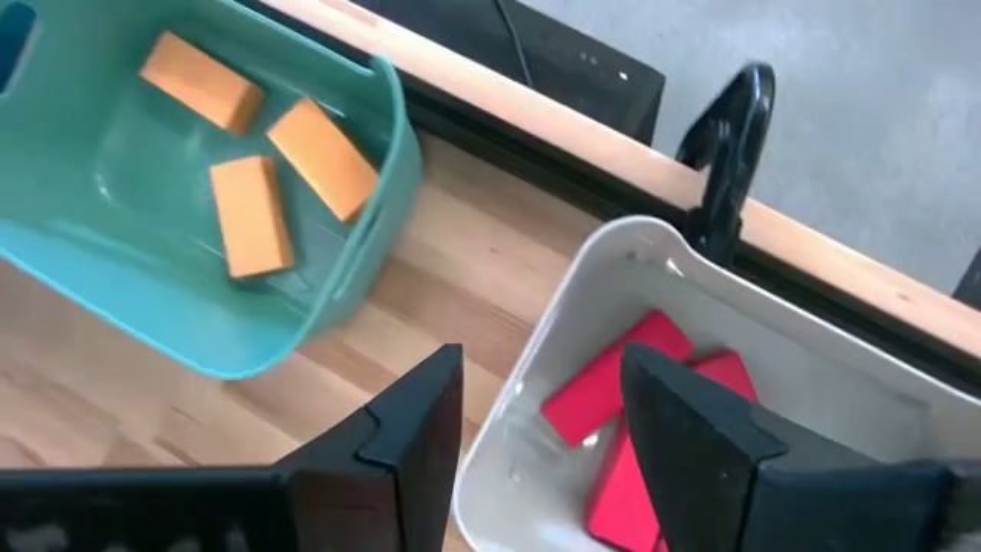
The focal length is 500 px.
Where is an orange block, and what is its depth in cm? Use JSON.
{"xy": [331, 166], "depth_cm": 24.1}
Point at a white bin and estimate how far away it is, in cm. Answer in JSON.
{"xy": [830, 382], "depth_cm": 24.1}
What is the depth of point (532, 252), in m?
0.26
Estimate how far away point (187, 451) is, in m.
0.29
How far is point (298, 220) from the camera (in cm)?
27.4
